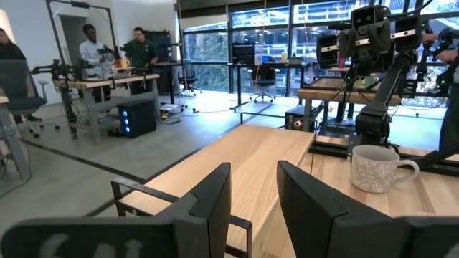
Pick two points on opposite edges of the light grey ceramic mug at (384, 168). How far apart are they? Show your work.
True size ≈ 10.7 cm
Edges: (382, 192), (387, 149)
Size in the image = sqrt((387 - 382)^2 + (192 - 149)^2) = 43 px
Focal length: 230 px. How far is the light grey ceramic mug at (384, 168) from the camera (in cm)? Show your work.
Distance = focal length * true size / size in the image = 230 * 10.7 / 43 = 57.2 cm
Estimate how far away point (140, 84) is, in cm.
351.4
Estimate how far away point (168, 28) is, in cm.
486.7
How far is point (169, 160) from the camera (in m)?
2.63
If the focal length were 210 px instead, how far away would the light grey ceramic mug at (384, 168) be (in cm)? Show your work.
Distance = focal length * true size / size in the image = 210 * 10.7 / 43 = 52.3 cm
